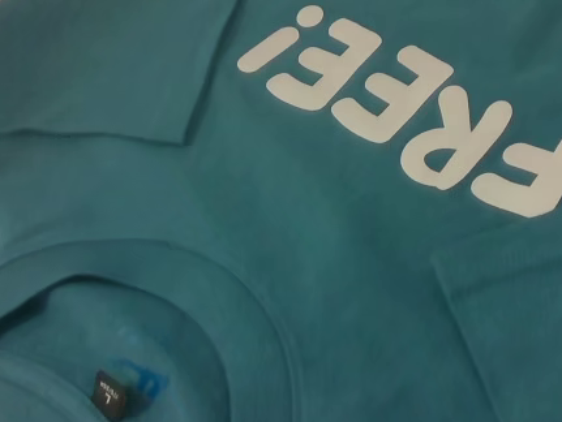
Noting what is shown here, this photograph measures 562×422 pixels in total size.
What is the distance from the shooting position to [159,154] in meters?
0.421

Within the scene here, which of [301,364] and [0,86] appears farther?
[0,86]

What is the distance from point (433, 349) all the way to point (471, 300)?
1.13 inches

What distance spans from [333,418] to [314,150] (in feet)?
0.462

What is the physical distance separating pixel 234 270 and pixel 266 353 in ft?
0.149

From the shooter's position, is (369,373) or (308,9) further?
(308,9)

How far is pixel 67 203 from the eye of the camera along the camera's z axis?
411 mm

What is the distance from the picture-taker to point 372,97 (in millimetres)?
413

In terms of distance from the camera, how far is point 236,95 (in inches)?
17.06

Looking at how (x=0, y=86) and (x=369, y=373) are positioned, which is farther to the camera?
(x=0, y=86)

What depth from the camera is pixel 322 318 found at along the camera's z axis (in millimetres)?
347

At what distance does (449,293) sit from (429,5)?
172 mm

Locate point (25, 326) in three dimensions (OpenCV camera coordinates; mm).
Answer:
(-120, 55, 385)

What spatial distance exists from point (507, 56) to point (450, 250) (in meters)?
0.117

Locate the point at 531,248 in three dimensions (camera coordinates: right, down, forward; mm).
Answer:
(113, 17, 351)

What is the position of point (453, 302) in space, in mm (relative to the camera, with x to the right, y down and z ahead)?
(77, 41, 349)

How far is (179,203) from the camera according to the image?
1.312ft

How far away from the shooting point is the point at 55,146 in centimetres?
43.8

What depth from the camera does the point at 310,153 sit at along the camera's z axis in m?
0.401

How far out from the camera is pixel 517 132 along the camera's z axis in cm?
38.4

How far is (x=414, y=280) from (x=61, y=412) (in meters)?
0.166
